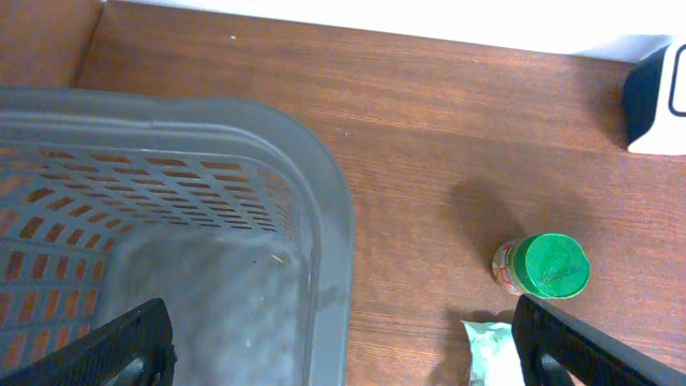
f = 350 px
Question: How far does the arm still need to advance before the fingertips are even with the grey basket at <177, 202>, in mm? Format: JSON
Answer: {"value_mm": 212}

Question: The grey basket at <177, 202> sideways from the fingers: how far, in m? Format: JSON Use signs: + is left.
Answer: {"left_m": 0.154}

